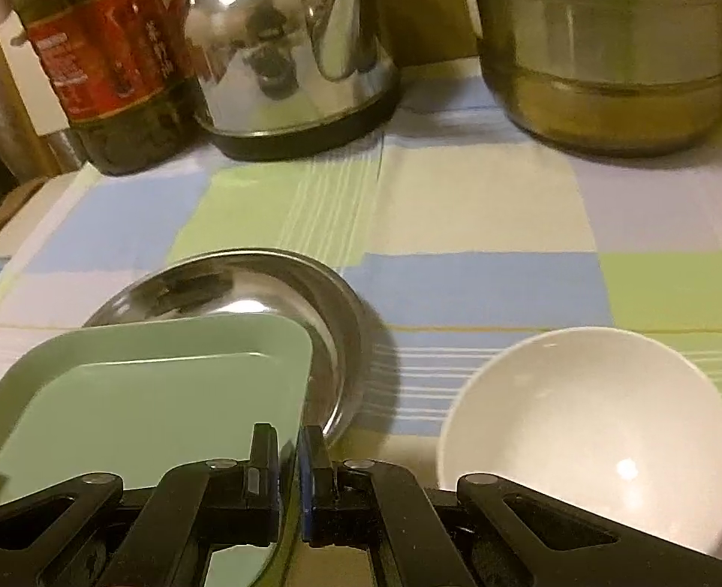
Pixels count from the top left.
Relative to the camera, is pixel <333, 286> farther off than pixel <113, 24>? True or false?

False.

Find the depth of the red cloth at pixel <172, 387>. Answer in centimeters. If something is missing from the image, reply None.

None

Kindly provide the distance between pixel <221, 122> and the counter at pixel <662, 236>. Answer in centimeters. If something is missing from the image, reply None.

42.0 cm.

Give the pixel coordinates of a white bowl. If something is missing from the image, reply None.

<591, 435>

Which would the camera see as farther away: pixel <56, 174> or pixel <627, 22>?

Pixel <56, 174>.

